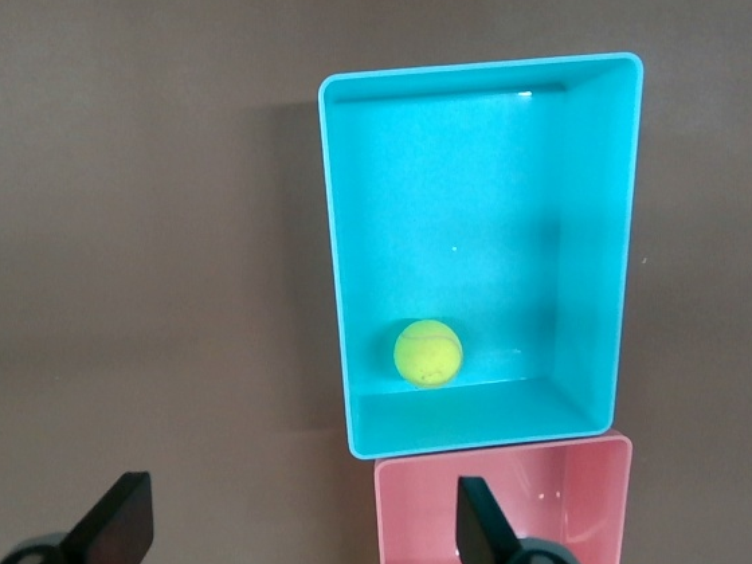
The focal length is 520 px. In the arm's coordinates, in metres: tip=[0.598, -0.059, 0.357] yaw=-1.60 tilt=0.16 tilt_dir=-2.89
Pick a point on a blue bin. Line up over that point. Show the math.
Blue bin: at (481, 73)
Spot straight below the gripper: (311, 260)
Gap right in the picture ~ 0.134 m
Gap up in the picture ~ 0.160 m
Picture right, in the arm's axes = (cos(yaw), sin(yaw)) = (cos(-1.60), sin(-1.60)) = (-0.029, -1.000)
Picture up, in the arm's axes = (-sin(yaw), cos(yaw)) = (1.000, -0.029)
Move = gap right * picture right + gap up * picture up = 0.134 * (-0.029, -1.000) + 0.160 * (1.000, -0.029) = (0.156, -0.139) m
New position = tip + move = (0.598, -0.059) + (0.156, -0.139) = (0.754, -0.198) m
Distance to move = sqrt(0.156**2 + (-0.139)**2) = 0.209 m
Already lined up (within 0.02 m)? 0.209 >= 0.02, so no
